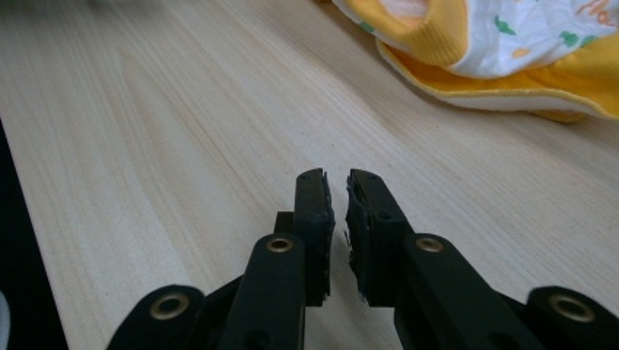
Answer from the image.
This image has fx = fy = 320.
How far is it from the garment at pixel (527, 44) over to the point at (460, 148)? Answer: 5.1 centimetres
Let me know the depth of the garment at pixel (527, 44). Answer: 13.2 centimetres
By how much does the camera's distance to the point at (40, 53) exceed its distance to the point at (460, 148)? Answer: 4.8 centimetres
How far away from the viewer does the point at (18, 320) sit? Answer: 11.5 centimetres
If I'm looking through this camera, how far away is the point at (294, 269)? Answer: 6.3 centimetres
